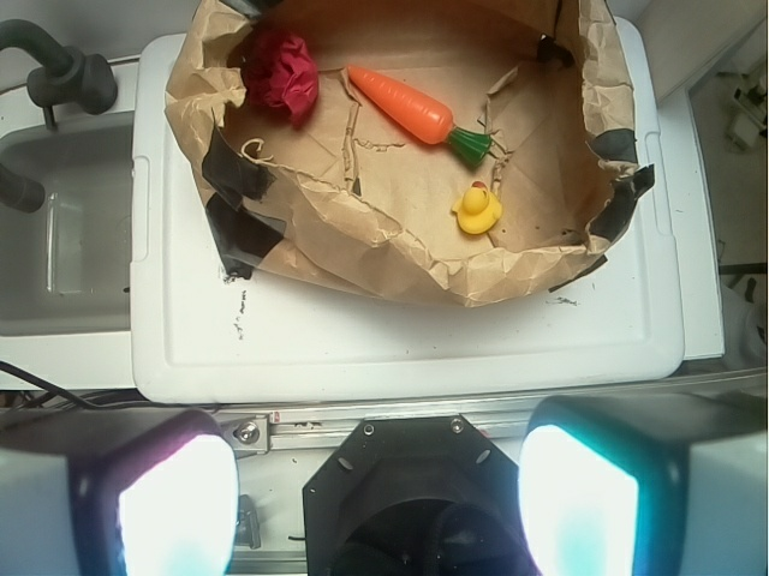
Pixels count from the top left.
Check whether the width of the yellow duck at (478, 209) is under 3.1 inches. Yes.
how far away is the yellow duck at (478, 209) from the camera in this shot
Give it in inches. A rough figure will do. Approx. 11 inches.
